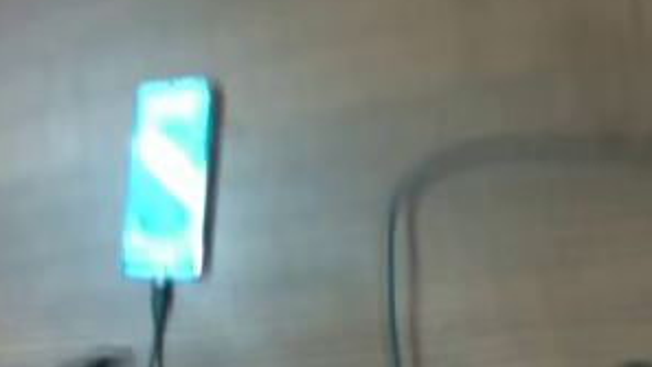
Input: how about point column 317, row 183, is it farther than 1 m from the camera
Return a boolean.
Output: False
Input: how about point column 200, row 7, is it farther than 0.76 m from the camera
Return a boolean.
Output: False
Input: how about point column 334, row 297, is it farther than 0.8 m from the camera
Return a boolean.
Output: False
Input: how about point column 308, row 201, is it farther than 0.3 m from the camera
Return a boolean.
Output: True
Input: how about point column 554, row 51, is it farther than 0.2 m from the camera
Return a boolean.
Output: True
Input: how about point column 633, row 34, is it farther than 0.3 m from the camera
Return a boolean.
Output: True
